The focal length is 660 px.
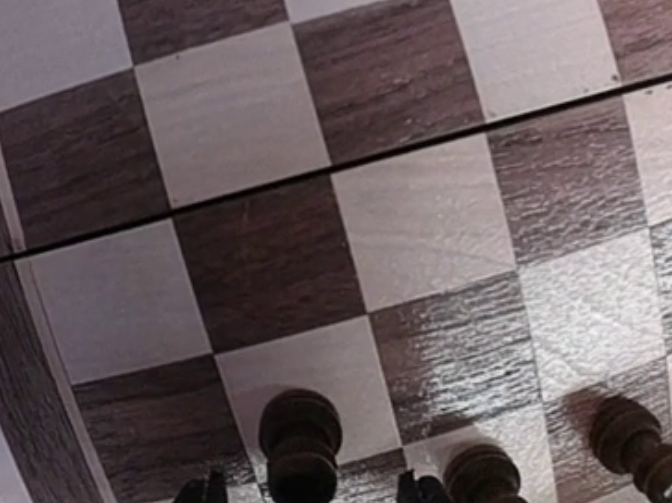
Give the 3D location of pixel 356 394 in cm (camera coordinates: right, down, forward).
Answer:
(0.4, 2.9, 12.8)

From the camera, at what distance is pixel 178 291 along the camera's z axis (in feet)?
0.403

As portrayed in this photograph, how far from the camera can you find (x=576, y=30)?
12.0cm

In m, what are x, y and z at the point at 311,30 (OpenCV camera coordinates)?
(-0.004, -0.041, 0.117)

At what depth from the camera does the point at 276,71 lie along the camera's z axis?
4.63 inches

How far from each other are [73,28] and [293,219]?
57 mm

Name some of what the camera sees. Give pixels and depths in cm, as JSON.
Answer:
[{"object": "dark pawn", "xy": [298, 448], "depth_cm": 10.4}]

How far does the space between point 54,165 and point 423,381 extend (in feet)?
0.275

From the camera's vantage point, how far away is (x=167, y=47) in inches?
4.55

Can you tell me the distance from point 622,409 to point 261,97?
0.099 meters

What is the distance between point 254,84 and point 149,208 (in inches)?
1.21

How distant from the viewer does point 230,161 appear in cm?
12.0

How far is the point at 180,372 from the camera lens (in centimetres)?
12.5

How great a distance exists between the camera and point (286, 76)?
0.386 feet

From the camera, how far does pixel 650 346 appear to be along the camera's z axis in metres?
0.132
